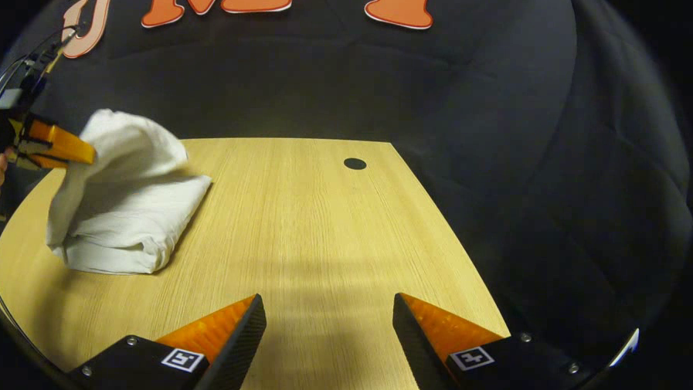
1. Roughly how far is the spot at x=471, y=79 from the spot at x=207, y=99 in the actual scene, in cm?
The spot at x=471, y=79 and the spot at x=207, y=99 are 68.2 centimeters apart.
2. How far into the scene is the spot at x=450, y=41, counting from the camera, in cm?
The spot at x=450, y=41 has a depth from the camera of 45.0 centimeters.
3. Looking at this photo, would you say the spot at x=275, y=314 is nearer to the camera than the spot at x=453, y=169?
Yes.
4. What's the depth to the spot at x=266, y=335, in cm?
The range from the camera to the spot at x=266, y=335 is 23.1 centimeters.
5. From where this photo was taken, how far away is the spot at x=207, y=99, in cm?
From the look of it, the spot at x=207, y=99 is 49.5 centimeters from the camera.
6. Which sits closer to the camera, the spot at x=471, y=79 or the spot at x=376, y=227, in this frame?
The spot at x=471, y=79 and the spot at x=376, y=227 differ in depth, and the closer of them is the spot at x=376, y=227.
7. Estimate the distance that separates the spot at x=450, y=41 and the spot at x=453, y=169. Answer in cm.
The 3D distance between the spot at x=450, y=41 and the spot at x=453, y=169 comes to 41.9 centimeters.
